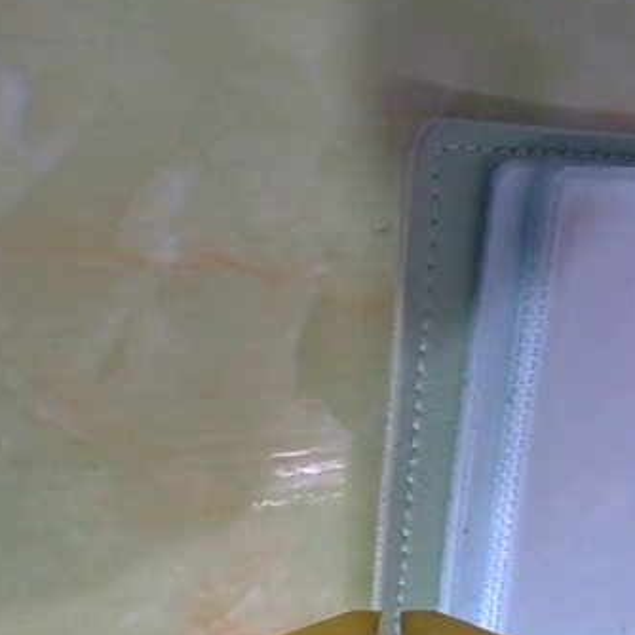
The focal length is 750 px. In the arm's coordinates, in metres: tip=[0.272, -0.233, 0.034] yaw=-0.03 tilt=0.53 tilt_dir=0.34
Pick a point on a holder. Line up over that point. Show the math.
Holder: at (428, 390)
Where the gripper would land: (321, 521)
Offset right in the image ≈ 0.014 m
Offset up in the image ≈ 0.020 m
Image right, in the arm's axes = (cos(yaw), sin(yaw)) = (cos(-0.03), sin(-0.03)) = (1.000, -0.030)
Image up, in the arm's axes = (-sin(yaw), cos(yaw)) = (0.030, 1.000)
Move = offset right · image right + offset up · image up = 0.014 · (1.000, -0.030) + 0.020 · (0.030, 1.000) = (0.015, 0.020) m
Goal = tip + move = (0.272, -0.233) + (0.015, 0.020) = (0.287, -0.213) m
Distance to move = √(0.015² + 0.020²) = 0.025 m
Lined up before moving (within 0.02 m)? 0.025 ≥ 0.02, so no
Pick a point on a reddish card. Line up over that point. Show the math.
Reddish card: at (628, 407)
Where the gripper would land: (321, 521)
Offset right in the image ≈ 0.049 m
Offset up in the image ≈ 0.014 m
Image right, in the arm's axes = (cos(yaw), sin(yaw)) = (cos(-0.03), sin(-0.03)) = (1.000, -0.030)
Image up, in the arm's axes = (-sin(yaw), cos(yaw)) = (0.030, 1.000)
Move = offset right · image right + offset up · image up = 0.049 · (1.000, -0.030) + 0.014 · (0.030, 1.000) = (0.049, 0.013) m
Goal = tip + move = (0.272, -0.233) + (0.049, 0.013) = (0.321, -0.220) m
Distance to move = √(0.049² + 0.013²) = 0.051 m
Lined up before moving (within 0.02 m)? 0.051 ≥ 0.02, so no
